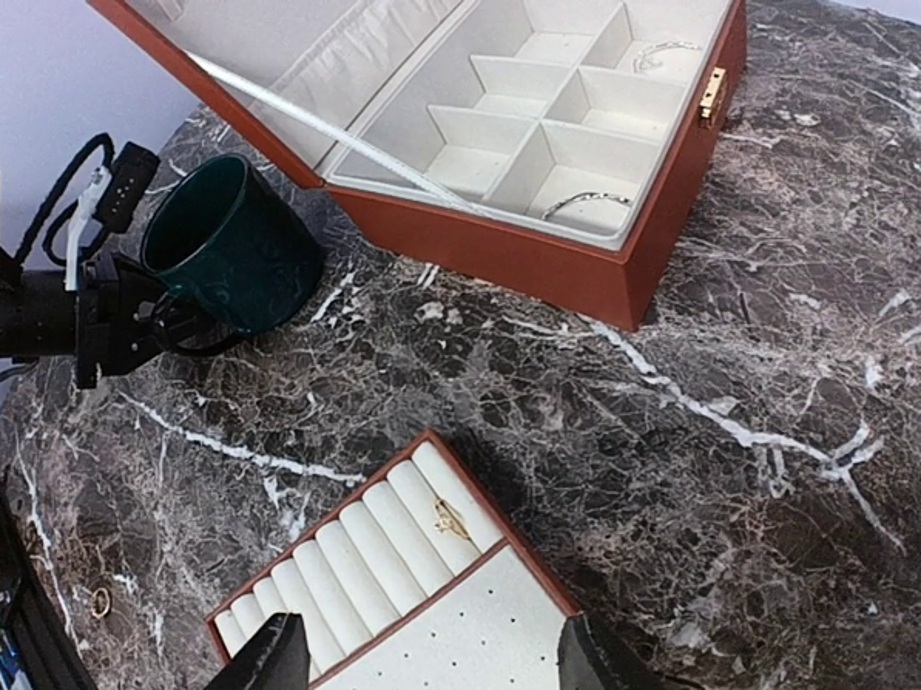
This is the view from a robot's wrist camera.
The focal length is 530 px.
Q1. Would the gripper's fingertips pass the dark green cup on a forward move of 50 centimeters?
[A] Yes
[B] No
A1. A

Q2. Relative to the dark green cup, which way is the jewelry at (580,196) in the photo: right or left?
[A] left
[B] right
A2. B

